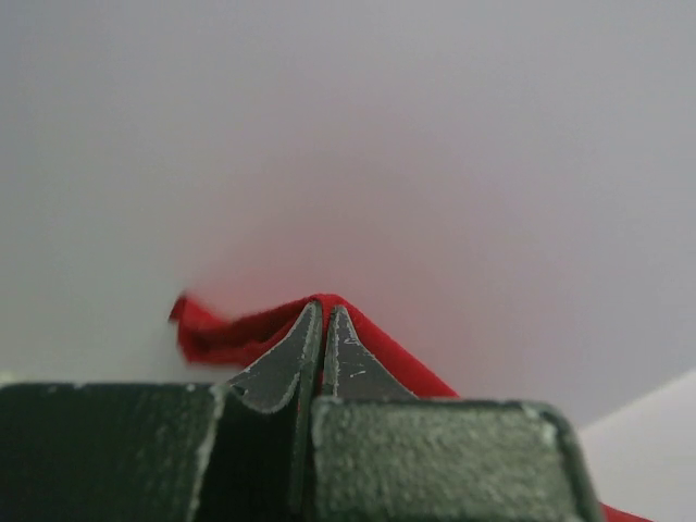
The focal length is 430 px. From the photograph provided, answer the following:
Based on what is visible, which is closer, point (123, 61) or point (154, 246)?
point (123, 61)

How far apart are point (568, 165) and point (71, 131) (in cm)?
48.6

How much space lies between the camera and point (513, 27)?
35.6 centimetres

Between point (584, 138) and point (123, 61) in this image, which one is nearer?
point (123, 61)

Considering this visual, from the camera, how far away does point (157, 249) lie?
462 millimetres

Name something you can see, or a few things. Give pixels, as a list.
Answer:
- red cloth (223, 331)

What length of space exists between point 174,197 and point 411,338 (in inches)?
14.35

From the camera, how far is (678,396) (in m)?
0.769

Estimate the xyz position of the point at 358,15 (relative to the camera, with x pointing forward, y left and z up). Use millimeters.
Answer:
(339, -10, 199)

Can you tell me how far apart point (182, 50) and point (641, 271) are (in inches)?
23.91

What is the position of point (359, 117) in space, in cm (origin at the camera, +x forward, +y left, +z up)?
(39.3, -1.2, 13.5)

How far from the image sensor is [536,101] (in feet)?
1.315

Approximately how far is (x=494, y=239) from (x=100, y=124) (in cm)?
42.4

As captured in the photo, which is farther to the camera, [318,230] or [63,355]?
[63,355]

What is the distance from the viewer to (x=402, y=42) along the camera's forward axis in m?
0.355

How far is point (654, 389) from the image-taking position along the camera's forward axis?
0.783 meters

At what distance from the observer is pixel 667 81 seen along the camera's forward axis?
1.319 ft

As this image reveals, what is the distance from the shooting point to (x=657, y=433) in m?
0.770
